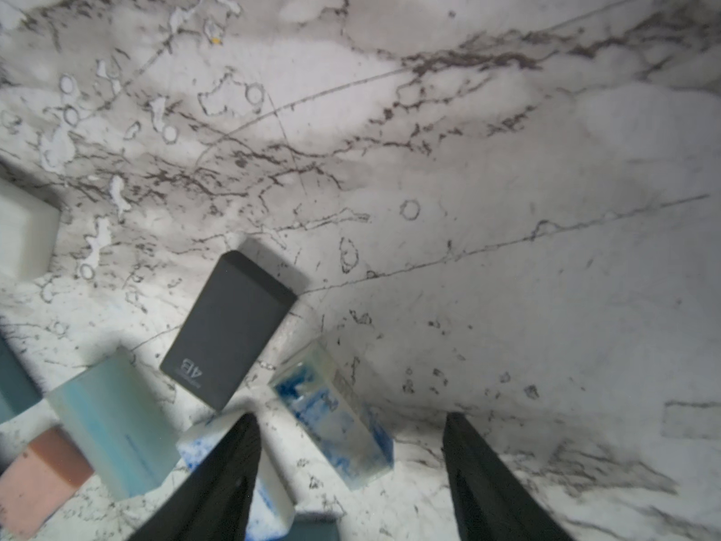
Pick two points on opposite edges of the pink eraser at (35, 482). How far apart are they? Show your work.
Physical size ~ 2.4 cm
Opposite edges: (14, 461), (60, 506)
Apparent size = sqrt((60 - 14)**2 + (506 - 461)**2) = 64 px
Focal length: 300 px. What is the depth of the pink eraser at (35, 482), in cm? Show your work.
Distance from the camera = focal length * physical size / apparent size = 300 * 2.4 / 64 = 11.2 cm
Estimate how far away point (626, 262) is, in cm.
8.4
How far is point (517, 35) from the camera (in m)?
0.076
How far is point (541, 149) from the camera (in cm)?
8.1
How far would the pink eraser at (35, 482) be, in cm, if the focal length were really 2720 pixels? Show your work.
Distance from the camera = focal length * physical size / apparent size = 2720 * 2.4 / 64 = 102.0 cm
